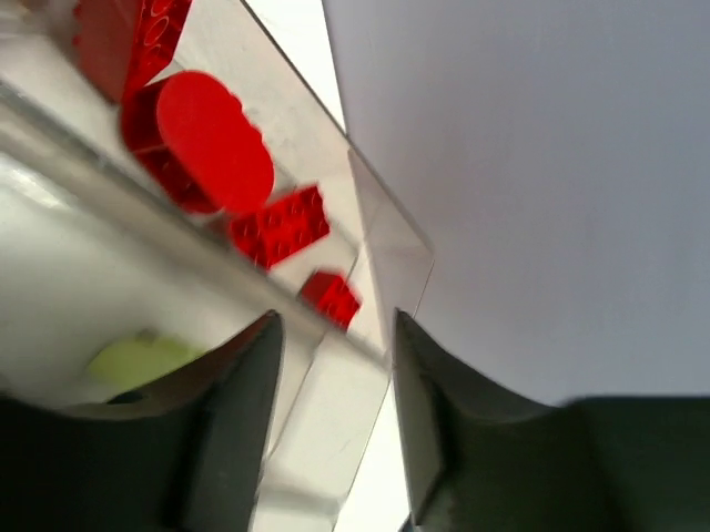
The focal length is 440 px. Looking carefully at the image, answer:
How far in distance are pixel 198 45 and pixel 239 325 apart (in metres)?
0.137

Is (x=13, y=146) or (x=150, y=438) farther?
(x=13, y=146)

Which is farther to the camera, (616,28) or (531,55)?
(531,55)

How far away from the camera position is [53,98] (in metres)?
0.162

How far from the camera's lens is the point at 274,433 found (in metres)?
0.267

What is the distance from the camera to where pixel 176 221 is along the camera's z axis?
192 millimetres

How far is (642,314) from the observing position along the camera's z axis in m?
0.229

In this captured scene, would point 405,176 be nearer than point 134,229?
No

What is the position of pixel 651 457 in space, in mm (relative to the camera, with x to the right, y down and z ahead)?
(22, 13, 31)

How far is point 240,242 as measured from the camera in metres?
0.209

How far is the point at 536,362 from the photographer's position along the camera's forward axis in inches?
11.09

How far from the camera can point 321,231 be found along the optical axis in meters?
0.246

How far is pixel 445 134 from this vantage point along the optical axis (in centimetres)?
25.5

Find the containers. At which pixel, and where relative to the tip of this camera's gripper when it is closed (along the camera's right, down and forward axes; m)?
[383,238], offset (0.026, -0.040, 0.152)

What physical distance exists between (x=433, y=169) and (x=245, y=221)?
12.4cm

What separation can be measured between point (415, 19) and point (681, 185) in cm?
15.8

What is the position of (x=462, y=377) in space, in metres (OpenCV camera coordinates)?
(0.022, 0.022, 0.089)

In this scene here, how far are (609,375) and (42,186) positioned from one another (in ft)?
0.976
